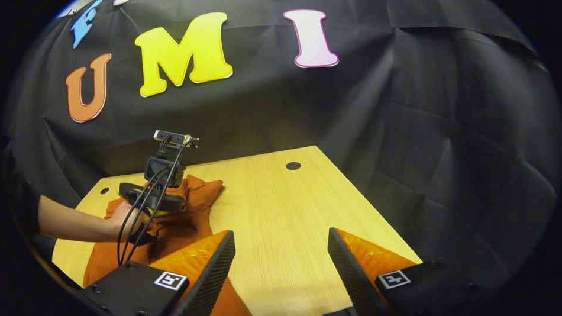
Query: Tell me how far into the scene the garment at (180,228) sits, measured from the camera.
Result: 39.3 centimetres.
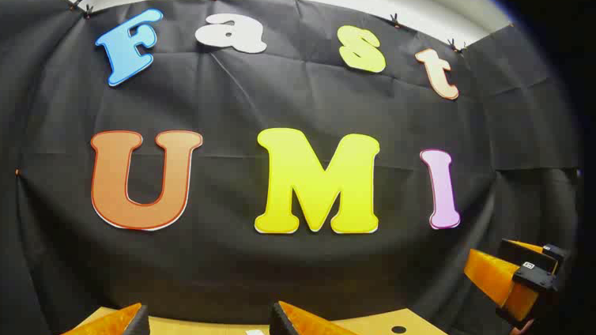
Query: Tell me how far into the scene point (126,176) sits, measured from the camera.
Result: 54.7 centimetres.
